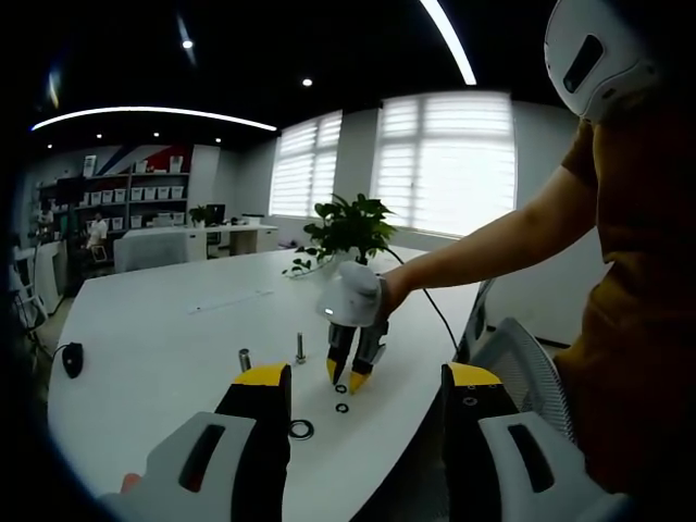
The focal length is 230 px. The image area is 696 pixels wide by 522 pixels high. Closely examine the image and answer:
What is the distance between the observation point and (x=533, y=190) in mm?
1525

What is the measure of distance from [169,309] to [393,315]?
65.4cm

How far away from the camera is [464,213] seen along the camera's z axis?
2024 millimetres

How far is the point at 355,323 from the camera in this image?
10.40 inches

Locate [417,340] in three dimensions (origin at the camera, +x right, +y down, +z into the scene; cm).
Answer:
(14.3, 17.7, 51.9)

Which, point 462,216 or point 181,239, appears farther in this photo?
point 462,216

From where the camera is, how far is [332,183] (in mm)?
2959

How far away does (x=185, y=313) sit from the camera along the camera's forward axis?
47.6 centimetres

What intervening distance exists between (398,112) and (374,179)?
2.970 feet

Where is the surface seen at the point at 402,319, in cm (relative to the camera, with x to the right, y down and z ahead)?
(13.2, 15.1, 64.4)

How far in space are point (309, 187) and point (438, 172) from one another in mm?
1905

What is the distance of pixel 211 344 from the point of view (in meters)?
0.388

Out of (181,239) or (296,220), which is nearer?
(181,239)

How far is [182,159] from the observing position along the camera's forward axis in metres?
2.426

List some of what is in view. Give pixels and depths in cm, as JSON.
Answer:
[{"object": "potted plant", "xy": [349, 232], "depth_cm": 97.9}, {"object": "small upright bolt", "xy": [300, 347], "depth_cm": 39.1}, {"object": "small washer", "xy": [342, 387], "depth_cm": 34.2}]

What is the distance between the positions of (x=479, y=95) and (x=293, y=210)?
3054mm

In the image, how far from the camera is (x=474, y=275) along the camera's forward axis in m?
0.288
